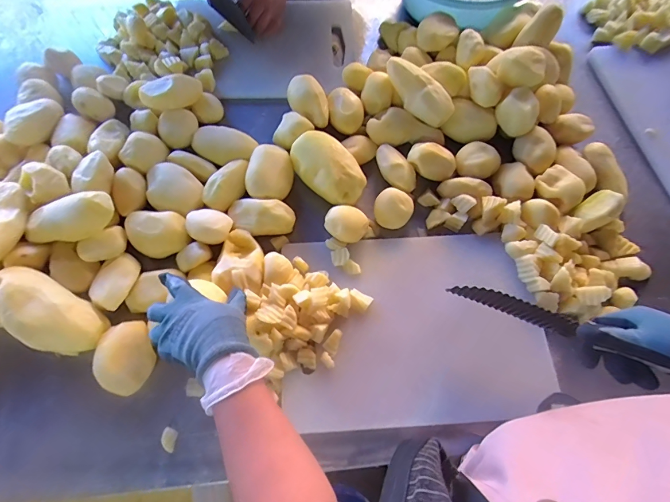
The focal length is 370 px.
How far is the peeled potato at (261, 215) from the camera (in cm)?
54.9
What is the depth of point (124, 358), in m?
0.444
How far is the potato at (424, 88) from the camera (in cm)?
59.8
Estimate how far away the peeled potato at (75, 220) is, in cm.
49.8
